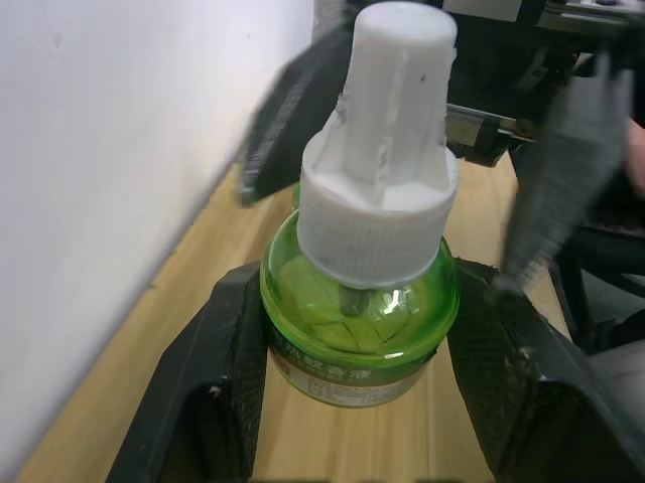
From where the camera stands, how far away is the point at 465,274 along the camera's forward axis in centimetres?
7.6

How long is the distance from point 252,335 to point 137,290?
9.35 inches

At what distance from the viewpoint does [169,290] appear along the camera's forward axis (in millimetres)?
267

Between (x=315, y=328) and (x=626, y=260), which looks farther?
(x=626, y=260)

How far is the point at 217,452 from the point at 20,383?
0.185 metres

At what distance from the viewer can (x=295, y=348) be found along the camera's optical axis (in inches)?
2.78

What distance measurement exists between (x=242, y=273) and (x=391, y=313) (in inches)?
1.21

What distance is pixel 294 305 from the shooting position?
0.230 ft

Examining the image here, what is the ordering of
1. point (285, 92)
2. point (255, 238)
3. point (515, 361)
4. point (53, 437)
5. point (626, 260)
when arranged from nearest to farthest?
point (515, 361) → point (285, 92) → point (53, 437) → point (255, 238) → point (626, 260)

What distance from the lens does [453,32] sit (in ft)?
0.172

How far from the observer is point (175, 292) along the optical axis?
0.871ft

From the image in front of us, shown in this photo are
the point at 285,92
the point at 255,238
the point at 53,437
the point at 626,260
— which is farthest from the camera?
the point at 626,260

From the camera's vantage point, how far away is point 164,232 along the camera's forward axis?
302mm

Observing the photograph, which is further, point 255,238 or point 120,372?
point 255,238

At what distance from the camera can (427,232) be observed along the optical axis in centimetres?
6.0

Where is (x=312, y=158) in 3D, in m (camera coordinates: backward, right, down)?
(-0.061, -0.001, -0.013)

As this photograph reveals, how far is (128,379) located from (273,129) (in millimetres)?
196

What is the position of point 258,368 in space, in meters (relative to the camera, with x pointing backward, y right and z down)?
(-0.071, -0.011, 0.023)

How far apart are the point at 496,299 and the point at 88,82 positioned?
0.215m

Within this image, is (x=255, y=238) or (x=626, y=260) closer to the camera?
(x=255, y=238)

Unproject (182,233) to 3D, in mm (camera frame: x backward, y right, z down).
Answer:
(-332, -116, -6)

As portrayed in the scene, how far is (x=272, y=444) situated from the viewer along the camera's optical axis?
195 mm
